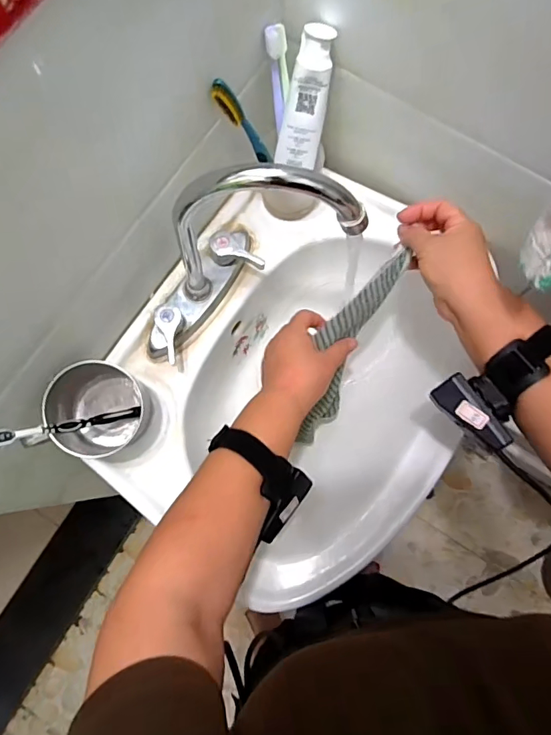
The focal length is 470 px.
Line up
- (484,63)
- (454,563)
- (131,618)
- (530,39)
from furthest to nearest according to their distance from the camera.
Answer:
(454,563), (484,63), (530,39), (131,618)

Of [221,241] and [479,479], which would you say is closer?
[221,241]

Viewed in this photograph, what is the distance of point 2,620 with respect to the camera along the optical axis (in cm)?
119.6

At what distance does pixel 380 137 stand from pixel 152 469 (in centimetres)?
45.0

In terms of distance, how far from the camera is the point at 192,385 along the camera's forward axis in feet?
1.795

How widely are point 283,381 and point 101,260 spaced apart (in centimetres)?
20.8

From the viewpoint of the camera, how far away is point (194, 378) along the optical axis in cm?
54.8

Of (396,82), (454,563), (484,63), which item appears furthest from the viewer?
(454,563)

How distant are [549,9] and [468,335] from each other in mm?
243

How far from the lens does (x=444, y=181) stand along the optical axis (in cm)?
52.4

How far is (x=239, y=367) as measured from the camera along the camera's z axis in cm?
63.5

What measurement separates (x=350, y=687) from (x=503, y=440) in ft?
0.704

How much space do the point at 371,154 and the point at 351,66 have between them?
104 millimetres

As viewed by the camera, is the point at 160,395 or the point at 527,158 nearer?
the point at 527,158

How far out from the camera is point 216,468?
35.8 centimetres

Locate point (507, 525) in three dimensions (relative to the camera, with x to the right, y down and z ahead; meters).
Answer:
(0.619, 0.420, 1.258)

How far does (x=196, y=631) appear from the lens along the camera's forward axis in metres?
0.289

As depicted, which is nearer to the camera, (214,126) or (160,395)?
(214,126)

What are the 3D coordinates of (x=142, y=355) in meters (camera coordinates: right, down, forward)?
(-0.154, -0.014, 0.546)

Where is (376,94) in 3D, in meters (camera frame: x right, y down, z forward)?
(0.105, -0.281, 0.488)

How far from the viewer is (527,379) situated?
14.09 inches

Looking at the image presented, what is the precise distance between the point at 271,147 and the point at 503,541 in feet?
3.948

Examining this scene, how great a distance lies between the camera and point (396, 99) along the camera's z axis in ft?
1.578
